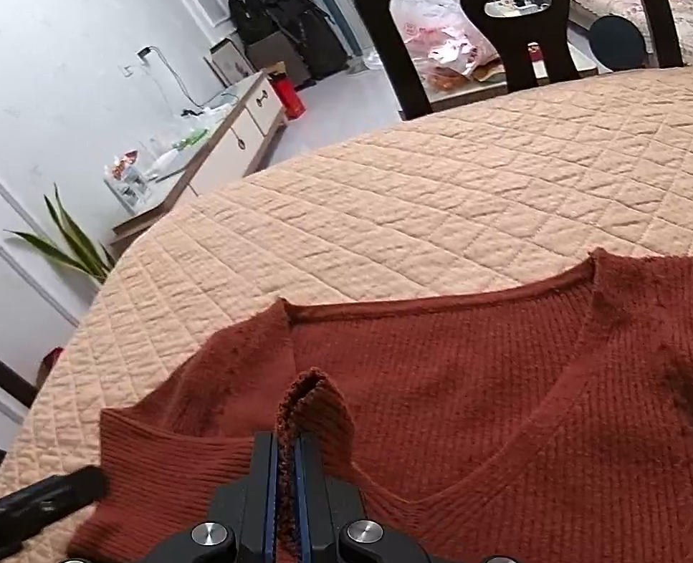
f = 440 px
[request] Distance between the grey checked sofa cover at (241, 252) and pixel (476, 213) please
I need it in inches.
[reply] grey checked sofa cover not visible
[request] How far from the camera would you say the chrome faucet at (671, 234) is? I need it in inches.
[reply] not visible
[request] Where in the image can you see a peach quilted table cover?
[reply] (427, 196)
